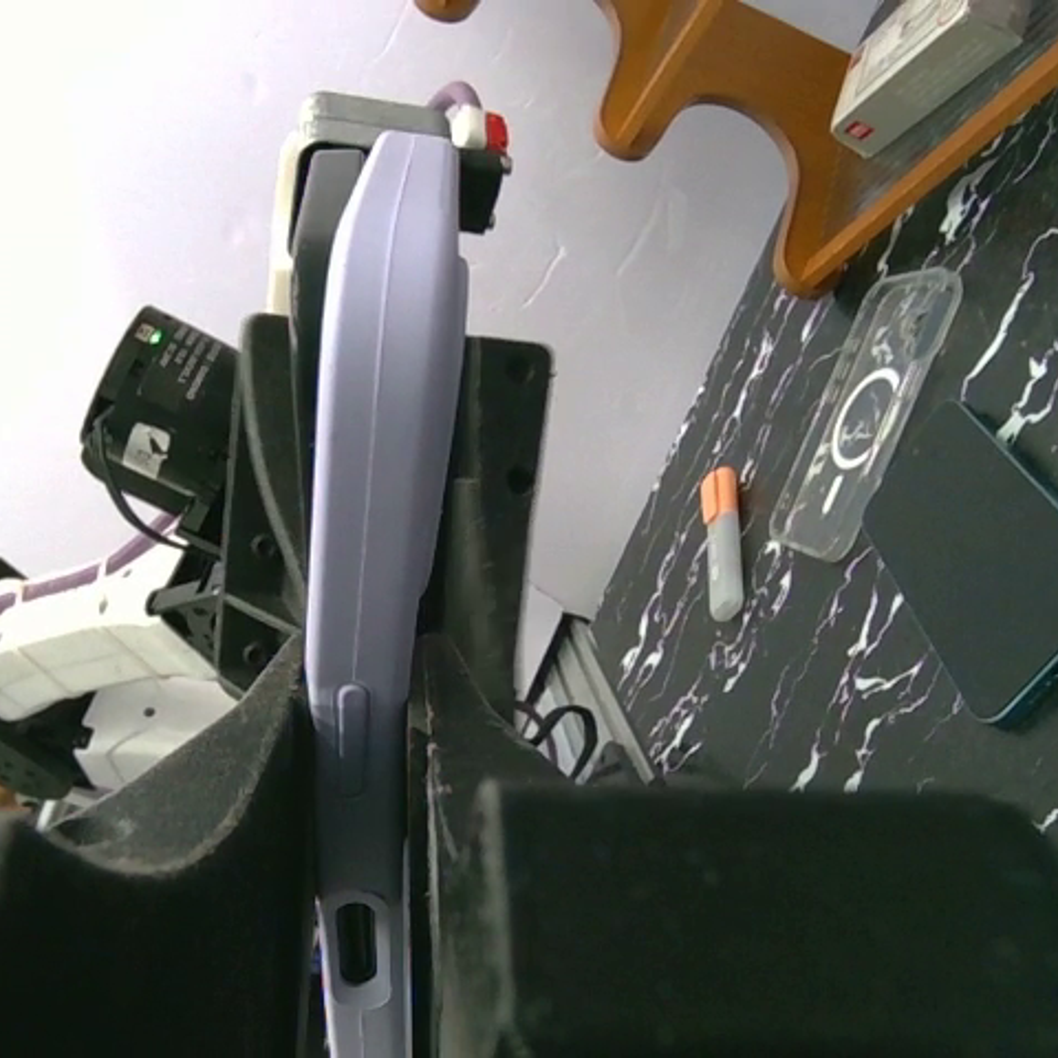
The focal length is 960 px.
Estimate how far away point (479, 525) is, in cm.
23.3
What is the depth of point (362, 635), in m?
0.102
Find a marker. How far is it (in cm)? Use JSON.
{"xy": [717, 486], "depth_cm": 62.3}
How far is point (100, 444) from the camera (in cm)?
33.2
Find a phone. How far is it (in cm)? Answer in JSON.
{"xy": [1017, 585], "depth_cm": 33.9}
